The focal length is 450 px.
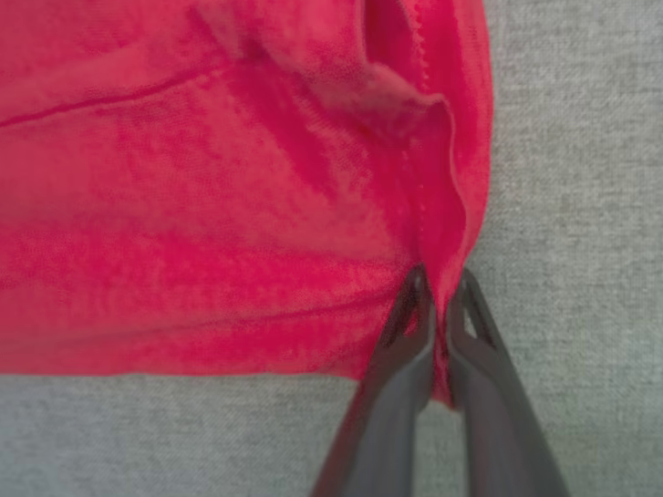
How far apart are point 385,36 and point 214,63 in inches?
1.45

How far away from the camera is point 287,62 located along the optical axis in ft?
0.30

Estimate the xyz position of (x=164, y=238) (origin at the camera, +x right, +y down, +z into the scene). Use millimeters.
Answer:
(-37, -2, 110)

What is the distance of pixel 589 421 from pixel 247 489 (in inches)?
3.34

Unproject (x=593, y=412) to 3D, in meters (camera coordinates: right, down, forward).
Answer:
(0.057, 0.037, 0.090)

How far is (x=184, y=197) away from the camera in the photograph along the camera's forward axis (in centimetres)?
10.6

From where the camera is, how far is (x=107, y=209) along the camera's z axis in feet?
0.36

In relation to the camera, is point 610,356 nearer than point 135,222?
Yes

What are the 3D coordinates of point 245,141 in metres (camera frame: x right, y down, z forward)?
(-0.018, -0.023, 0.100)

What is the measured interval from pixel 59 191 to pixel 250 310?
5.0 cm

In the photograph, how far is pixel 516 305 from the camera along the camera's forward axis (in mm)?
91

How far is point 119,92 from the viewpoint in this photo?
105mm

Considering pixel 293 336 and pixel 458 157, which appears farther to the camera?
pixel 293 336

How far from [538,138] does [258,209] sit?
61mm

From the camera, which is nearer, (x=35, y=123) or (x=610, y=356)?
(x=610, y=356)

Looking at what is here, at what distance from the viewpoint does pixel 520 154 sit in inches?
3.40

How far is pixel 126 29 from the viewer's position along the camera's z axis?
0.10m

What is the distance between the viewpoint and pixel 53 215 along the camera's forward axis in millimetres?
115

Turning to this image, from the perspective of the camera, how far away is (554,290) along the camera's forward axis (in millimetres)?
88

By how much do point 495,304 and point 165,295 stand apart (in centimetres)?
7.4

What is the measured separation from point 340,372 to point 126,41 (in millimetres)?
86
